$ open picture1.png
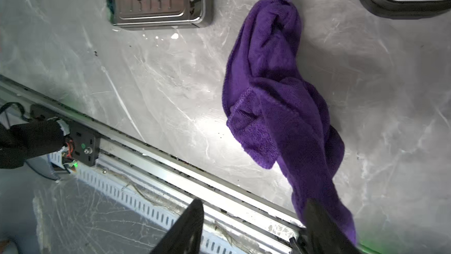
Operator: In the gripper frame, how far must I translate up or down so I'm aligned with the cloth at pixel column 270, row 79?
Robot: 2.9 cm up.
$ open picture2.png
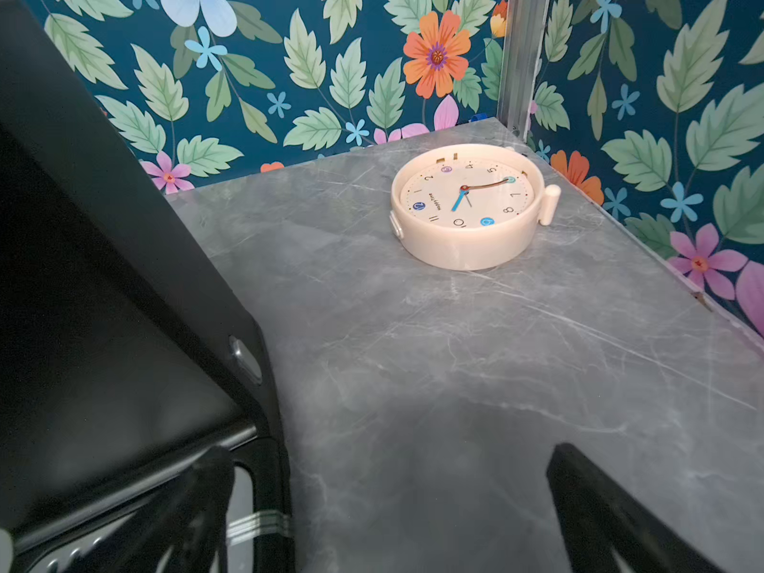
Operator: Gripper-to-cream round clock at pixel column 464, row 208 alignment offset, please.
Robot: Slide 6.4 cm right and 1.9 cm up.
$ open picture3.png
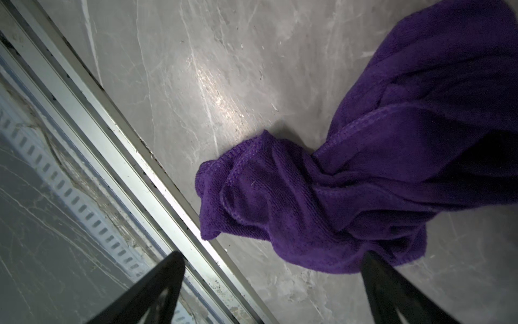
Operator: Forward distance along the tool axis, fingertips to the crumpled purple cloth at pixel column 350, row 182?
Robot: 4.1 cm or so.
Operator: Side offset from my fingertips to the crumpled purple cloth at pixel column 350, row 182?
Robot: It's 5.5 cm right.
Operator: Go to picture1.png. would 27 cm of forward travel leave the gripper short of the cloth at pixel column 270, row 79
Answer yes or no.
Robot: no
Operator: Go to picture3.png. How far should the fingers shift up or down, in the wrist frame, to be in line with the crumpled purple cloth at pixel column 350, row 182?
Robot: Go 1.9 cm up.
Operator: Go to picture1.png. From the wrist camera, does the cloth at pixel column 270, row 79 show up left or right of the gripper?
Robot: Easy: right.
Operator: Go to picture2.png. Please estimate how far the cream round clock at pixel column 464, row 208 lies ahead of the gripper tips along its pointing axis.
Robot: Roughly 19.4 cm ahead of the tips.
